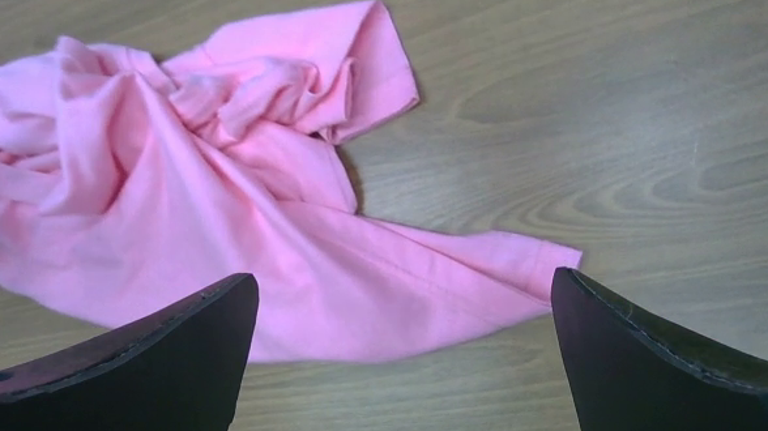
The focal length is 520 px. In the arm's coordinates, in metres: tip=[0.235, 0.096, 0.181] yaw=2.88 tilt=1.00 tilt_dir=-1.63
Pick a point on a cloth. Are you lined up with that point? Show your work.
Cloth: at (154, 180)
Going straight down, the gripper lands at: (493, 273)
Error right in the image ≈ -0.218 m
Error up in the image ≈ 0.062 m
Image right, in the arm's axes = (cos(yaw), sin(yaw)) = (cos(2.88), sin(2.88)) = (-0.966, 0.259)
Image up, in the arm's axes = (-sin(yaw), cos(yaw)) = (-0.259, -0.966)
Move = error right · image right + error up · image up = -0.218 · (-0.966, 0.259) + 0.062 · (-0.259, -0.966) = (0.195, -0.116) m
Target = tip + move = (0.235, 0.096) + (0.195, -0.116) = (0.430, -0.020) m
Length of the move = √(0.195² + (-0.116)²) = 0.227 m
Lined up (within 0.02 m)? 0.227 ≥ 0.02, so no
